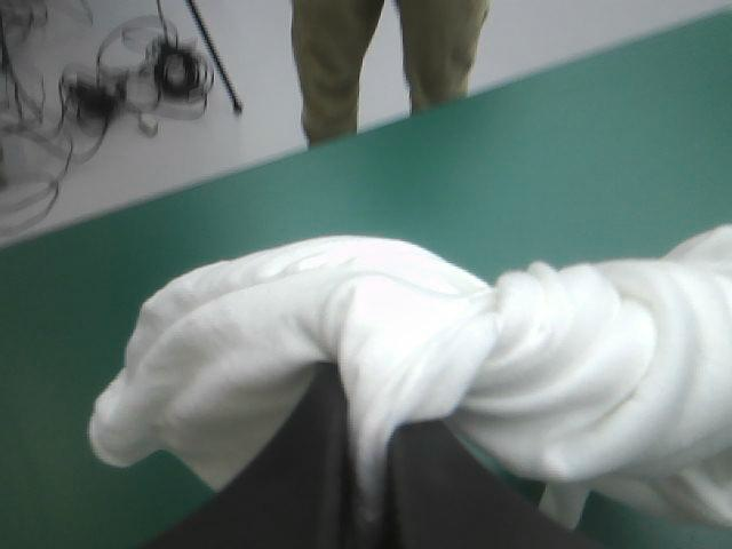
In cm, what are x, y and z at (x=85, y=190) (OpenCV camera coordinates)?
(-83.3, -16.9, 172.0)

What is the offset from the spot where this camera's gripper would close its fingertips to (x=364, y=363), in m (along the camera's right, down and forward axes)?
(-0.001, -0.012, -0.025)

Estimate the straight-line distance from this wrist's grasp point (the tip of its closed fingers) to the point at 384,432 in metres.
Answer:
0.034

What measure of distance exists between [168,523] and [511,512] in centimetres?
48.9

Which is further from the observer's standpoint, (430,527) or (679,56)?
(679,56)

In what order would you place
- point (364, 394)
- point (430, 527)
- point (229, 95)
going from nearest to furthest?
point (430, 527) → point (364, 394) → point (229, 95)

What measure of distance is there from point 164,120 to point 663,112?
1.562 m

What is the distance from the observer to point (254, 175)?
677 millimetres

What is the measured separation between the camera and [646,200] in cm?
63.2

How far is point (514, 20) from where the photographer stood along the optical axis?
2.024m

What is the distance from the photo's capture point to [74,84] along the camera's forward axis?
1862 mm

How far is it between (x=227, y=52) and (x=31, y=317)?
5.363 feet

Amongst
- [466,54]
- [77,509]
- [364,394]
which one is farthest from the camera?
[466,54]

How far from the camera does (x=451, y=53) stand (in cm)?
111.7

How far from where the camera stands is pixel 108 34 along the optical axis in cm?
209.8

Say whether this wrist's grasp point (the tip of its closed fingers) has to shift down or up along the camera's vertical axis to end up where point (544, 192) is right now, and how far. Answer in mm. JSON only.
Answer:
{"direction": "up", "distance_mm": 93}

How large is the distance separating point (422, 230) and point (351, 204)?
88mm

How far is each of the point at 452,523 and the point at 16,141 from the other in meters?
2.127

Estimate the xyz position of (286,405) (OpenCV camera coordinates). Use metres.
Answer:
(-0.016, 0.034, 0.119)

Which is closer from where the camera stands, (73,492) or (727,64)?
(73,492)

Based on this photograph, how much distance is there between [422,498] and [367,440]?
2.1 cm

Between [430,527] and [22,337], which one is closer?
[430,527]

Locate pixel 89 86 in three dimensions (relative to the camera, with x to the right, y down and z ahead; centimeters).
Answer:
(-88.5, -52.3, 186.2)

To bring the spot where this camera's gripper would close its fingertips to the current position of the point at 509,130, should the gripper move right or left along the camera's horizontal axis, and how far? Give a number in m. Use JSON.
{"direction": "right", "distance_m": 0.181}

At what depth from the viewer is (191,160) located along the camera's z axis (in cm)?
176.9

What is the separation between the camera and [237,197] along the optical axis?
660 millimetres

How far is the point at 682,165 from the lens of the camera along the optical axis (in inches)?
25.88
